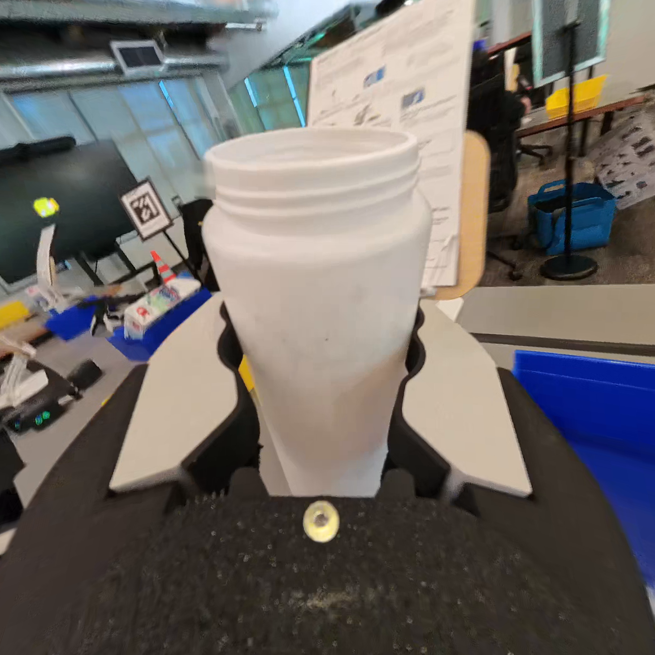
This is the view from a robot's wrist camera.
Query: distance from camera to the blue bin near x=597, y=423?
(1) 0.32 m (2) 0.18 m
Result: 1
Query: distance from camera to the bottle near x=316, y=292?
(1) 0.37 m (2) 0.08 m (3) 0.81 m (4) 0.17 m
Result: 2
Query: distance from camera to pixel x=560, y=138?
(1) 1.72 m (2) 3.53 m (3) 0.84 m (4) 0.41 m
Result: 2
Query: distance from camera to pixel x=601, y=69?
(1) 1.42 m (2) 2.45 m (3) 4.23 m
Result: 3
Query: distance from camera to pixel x=535, y=317?
(1) 0.34 m (2) 0.51 m
Result: 2
Query: distance from camera to pixel x=447, y=216?
(1) 0.20 m (2) 0.42 m (3) 0.29 m (4) 0.14 m
Result: 2
Query: From where this photo was taken, how far away is pixel x=29, y=7?
(1) 4.38 m (2) 2.35 m
Result: 2
